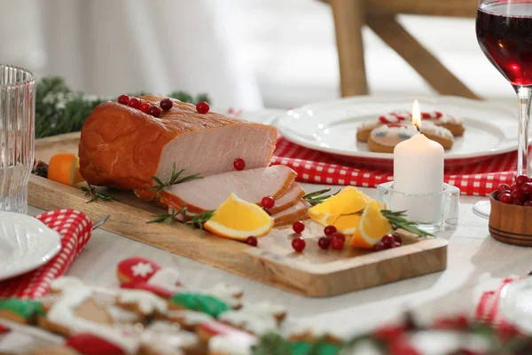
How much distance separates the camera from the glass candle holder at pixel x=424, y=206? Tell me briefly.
Depth: 110.0 cm.

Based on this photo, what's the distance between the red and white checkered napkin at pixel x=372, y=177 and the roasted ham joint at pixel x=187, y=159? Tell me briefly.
Somewhere around 21.4 cm.

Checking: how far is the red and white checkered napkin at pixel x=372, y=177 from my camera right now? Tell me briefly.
Somewhere near 125.4 cm.

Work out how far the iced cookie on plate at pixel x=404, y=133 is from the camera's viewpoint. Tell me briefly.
Looks like 134.4 cm.

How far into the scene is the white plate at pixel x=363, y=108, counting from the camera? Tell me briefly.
About 150.3 cm from the camera.

